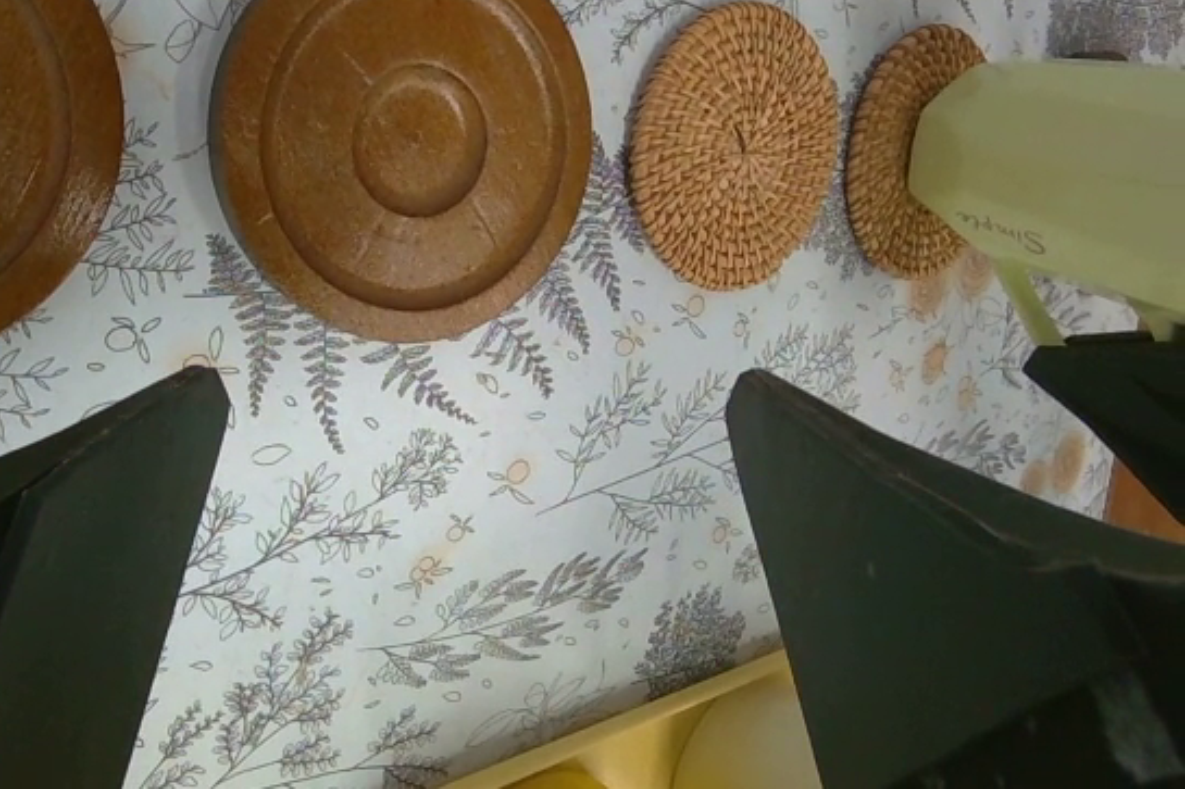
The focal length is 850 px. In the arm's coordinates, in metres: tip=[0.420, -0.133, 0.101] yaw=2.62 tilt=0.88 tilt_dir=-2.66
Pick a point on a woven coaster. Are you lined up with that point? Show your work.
Woven coaster: at (733, 148)
Where the gripper would land if it went straight down: (309, 310)
Error right in the image: about 0.154 m
Error up in the image: about 0.039 m
Image right, in the arm's axes = (cos(yaw), sin(yaw)) = (cos(2.62), sin(2.62)) = (-0.867, 0.498)
Image up, in the arm's axes = (-sin(yaw), cos(yaw)) = (-0.498, -0.867)
Move = error right * image right + error up * image up = 0.154 * (-0.867, 0.498) + 0.039 * (-0.498, -0.867) = (-0.153, 0.043) m
Target = tip + move = (0.420, -0.133) + (-0.153, 0.043) = (0.267, -0.090) m
Length of the move = sqrt((-0.153)^2 + 0.043^2) = 0.159 m
Lined up (within 0.02 m)? 0.159 >= 0.02, so no
